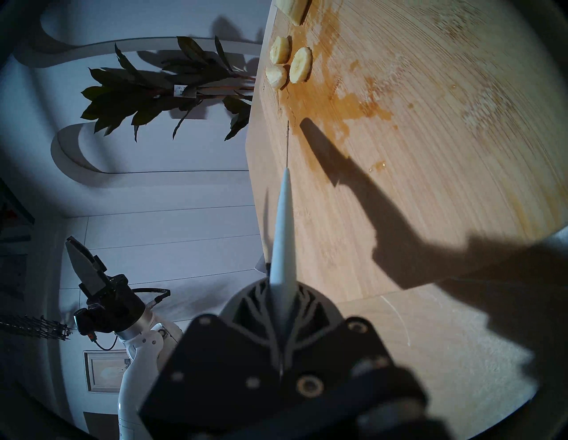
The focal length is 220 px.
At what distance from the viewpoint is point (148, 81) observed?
103.7 centimetres

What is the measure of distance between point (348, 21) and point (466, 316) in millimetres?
189

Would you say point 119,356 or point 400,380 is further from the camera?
point 119,356

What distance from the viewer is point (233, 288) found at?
216.1cm

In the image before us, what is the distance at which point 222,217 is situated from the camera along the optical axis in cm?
250.8

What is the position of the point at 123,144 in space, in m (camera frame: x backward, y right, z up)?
(-1.705, -1.375, 0.662)

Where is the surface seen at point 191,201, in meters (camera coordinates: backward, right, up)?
(-2.347, -0.995, 0.209)

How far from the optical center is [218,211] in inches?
99.50

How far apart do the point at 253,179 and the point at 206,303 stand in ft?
6.12

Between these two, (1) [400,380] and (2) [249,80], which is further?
(2) [249,80]

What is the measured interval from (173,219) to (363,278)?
254.8 cm

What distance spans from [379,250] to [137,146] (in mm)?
2222

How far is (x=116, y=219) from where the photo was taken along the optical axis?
2.19 meters

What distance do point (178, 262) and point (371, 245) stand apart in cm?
234.6

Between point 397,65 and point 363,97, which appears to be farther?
point 363,97

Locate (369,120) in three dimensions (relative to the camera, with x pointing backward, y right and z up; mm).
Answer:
(-121, 52, 59)

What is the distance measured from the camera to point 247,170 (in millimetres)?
2387

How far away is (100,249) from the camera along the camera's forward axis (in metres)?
2.01

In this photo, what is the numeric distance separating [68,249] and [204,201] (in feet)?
7.33

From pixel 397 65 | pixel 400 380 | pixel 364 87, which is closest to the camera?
pixel 400 380

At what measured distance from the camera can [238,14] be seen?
1090 mm

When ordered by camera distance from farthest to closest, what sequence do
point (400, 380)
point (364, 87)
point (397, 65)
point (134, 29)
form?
point (134, 29), point (364, 87), point (397, 65), point (400, 380)

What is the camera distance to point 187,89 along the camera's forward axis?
1.13m
